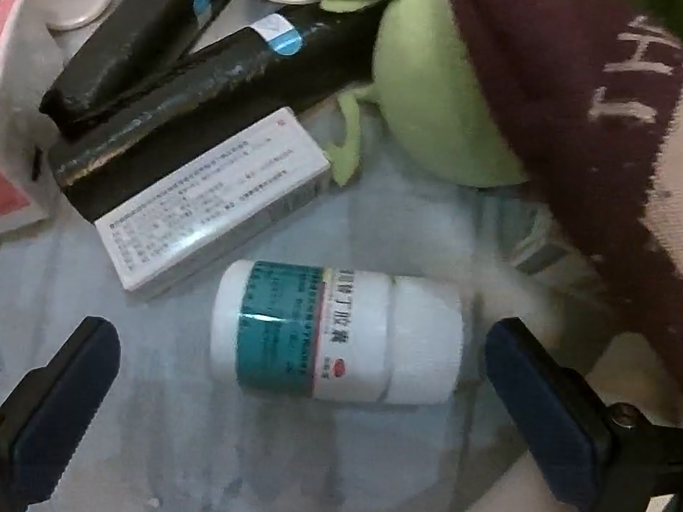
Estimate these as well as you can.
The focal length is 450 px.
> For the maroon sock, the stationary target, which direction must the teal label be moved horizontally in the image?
right
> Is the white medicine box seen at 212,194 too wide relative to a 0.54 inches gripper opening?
yes
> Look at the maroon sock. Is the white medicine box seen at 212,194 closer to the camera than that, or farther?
farther
